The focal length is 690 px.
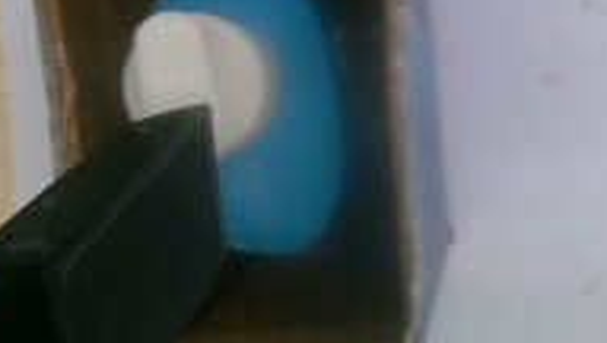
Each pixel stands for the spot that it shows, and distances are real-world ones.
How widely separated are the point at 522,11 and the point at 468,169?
8.6cm

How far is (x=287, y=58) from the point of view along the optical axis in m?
0.171

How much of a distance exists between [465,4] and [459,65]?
31 mm

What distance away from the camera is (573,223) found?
1.118 ft

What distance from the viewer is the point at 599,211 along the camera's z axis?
0.337 m

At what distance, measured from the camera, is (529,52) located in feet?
1.096

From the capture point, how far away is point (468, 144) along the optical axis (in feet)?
1.137

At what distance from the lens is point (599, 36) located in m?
0.325

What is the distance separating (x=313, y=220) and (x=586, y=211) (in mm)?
200

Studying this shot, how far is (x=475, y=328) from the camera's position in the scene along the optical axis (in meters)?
0.359

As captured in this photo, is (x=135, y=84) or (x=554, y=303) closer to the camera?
(x=135, y=84)

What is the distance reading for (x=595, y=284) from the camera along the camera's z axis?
1.123 ft

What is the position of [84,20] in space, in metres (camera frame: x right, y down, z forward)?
(-0.061, -0.044, 0.208)

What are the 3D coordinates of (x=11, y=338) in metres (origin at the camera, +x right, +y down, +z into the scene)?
(-0.025, 0.015, 0.070)

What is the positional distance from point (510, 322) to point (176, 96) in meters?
0.263

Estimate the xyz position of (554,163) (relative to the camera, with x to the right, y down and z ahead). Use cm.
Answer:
(12.8, -0.3, 33.9)

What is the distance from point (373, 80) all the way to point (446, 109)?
0.044m

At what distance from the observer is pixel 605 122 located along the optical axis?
1.083ft

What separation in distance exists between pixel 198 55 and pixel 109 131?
0.077 metres

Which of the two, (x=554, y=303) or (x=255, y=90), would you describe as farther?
(x=554, y=303)
